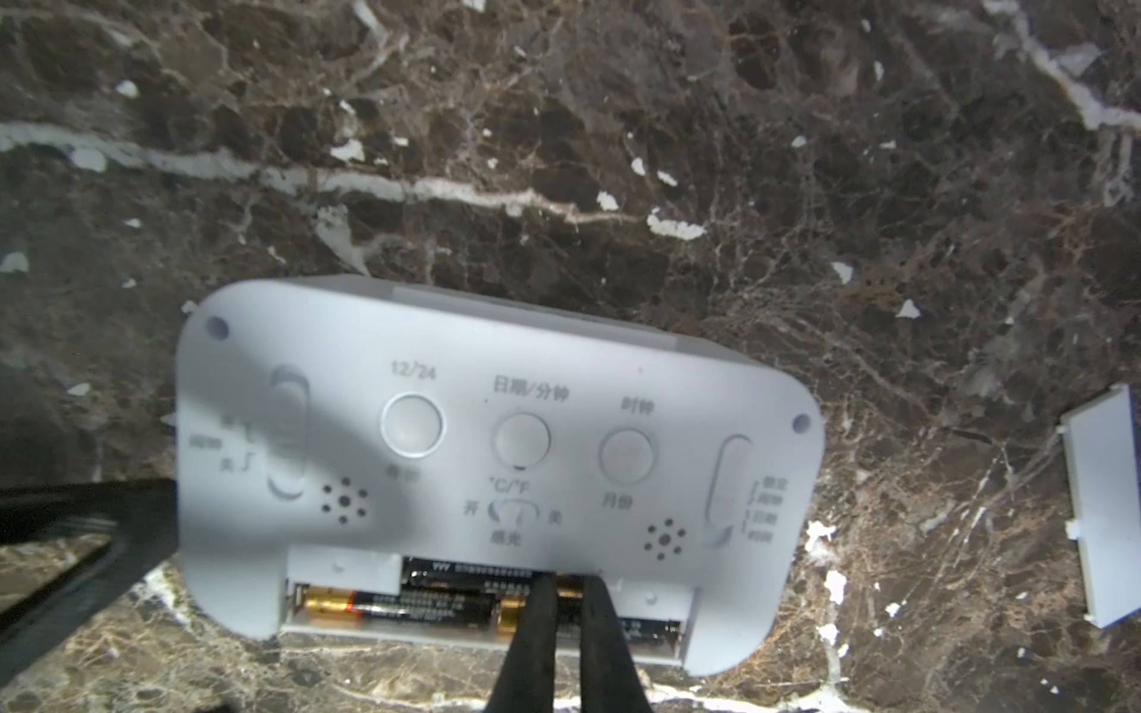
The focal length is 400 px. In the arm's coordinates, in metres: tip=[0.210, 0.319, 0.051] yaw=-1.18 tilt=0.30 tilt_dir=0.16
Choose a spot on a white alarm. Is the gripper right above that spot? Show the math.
White alarm: pixel (493, 433)
Where the gripper would land: (567, 594)
Error right in the image ≈ -0.016 m
Error up in the image ≈ 0.039 m
Image right, in the arm's axes = (cos(yaw), sin(yaw)) = (cos(-1.18), sin(-1.18)) = (0.381, -0.925)
Image up, in the arm's axes = (-sin(yaw), cos(yaw)) = (0.925, 0.381)
Move = error right × image right + error up × image up = -0.016 × (0.381, -0.925) + 0.039 × (0.925, 0.381) = (0.030, 0.030) m
Target = tip + move = (0.210, 0.319) + (0.030, 0.030) = (0.240, 0.349) m
Distance to move = √(0.030² + 0.030²) = 0.042 m
Lined up (within 0.02 m)? 0.042 ≥ 0.02, so no
